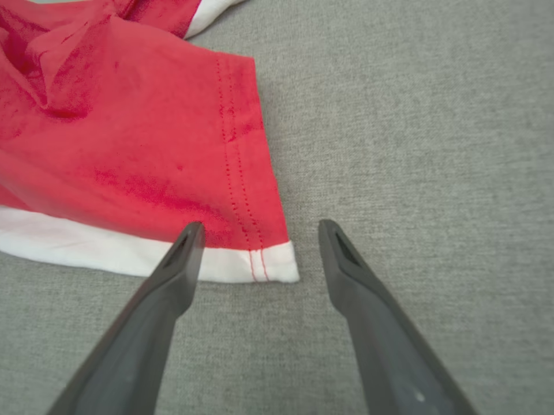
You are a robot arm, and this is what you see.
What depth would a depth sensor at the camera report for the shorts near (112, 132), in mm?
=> 135
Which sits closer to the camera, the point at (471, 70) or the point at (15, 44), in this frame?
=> point at (471, 70)
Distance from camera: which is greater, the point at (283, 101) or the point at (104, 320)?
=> point at (283, 101)
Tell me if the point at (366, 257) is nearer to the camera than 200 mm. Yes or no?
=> yes
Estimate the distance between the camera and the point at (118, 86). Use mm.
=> 156
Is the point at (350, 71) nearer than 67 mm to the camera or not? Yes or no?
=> no
